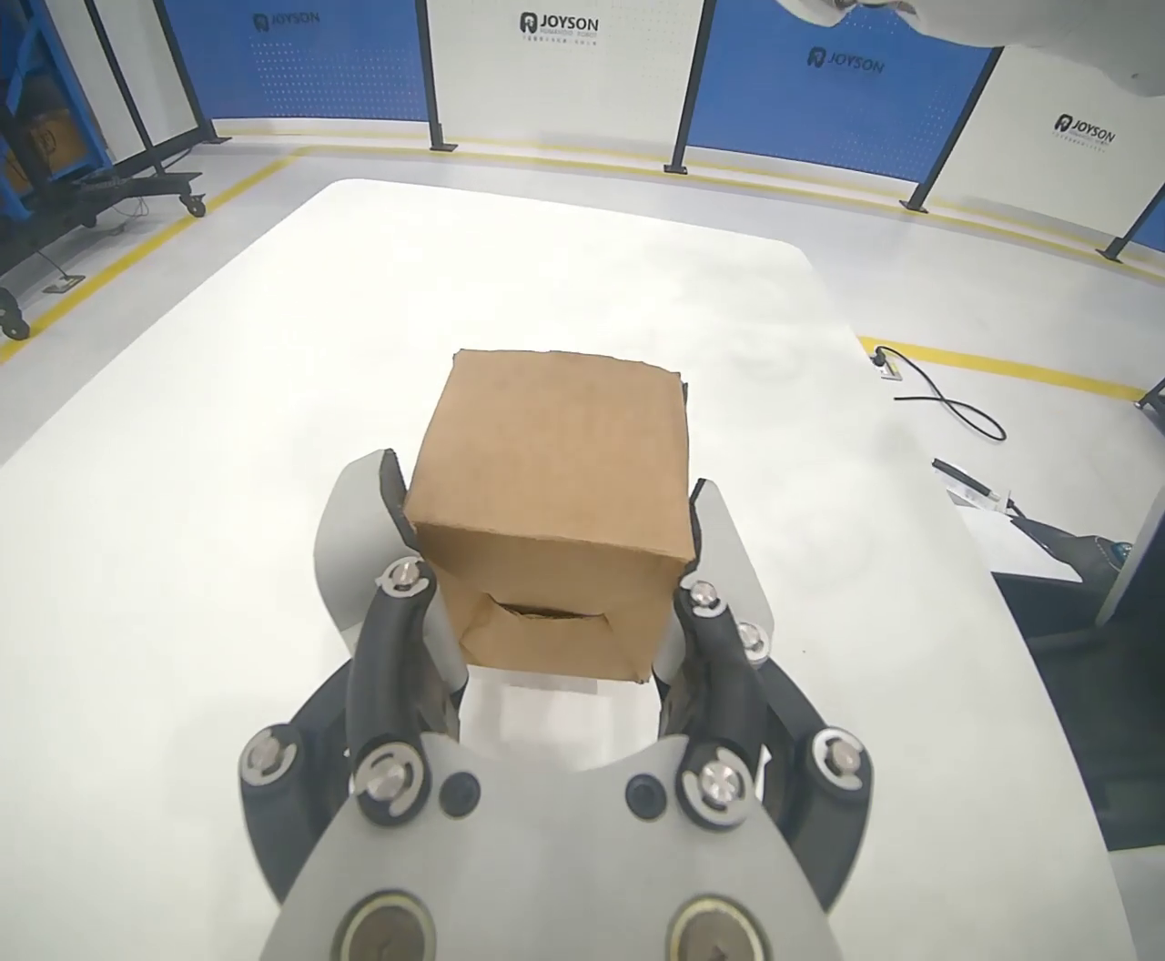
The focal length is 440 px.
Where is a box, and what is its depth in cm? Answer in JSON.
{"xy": [548, 495], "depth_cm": 10.0}
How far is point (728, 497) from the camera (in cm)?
25.9
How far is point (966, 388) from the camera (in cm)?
139.4
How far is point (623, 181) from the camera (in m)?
2.373
